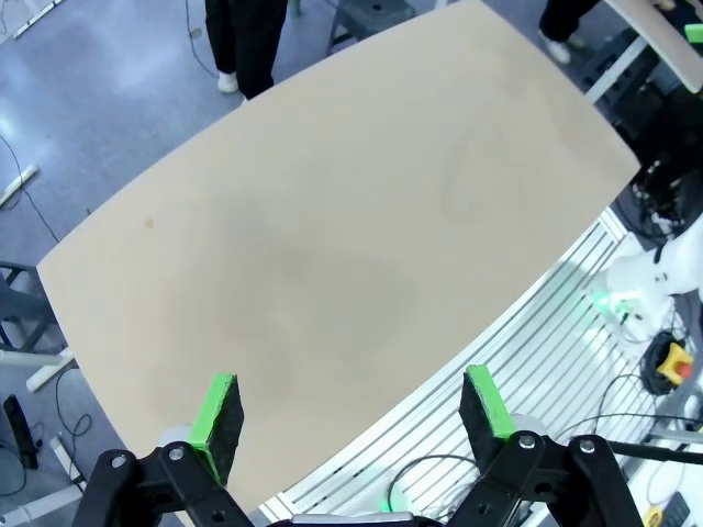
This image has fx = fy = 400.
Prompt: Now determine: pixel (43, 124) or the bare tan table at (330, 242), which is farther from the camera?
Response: pixel (43, 124)

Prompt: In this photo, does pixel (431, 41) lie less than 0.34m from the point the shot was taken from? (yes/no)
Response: no

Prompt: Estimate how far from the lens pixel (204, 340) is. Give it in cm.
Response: 60.7cm

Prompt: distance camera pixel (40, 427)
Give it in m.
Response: 1.296m

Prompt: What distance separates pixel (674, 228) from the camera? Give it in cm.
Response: 169.6cm

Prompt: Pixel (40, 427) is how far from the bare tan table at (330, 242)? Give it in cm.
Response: 167.8cm

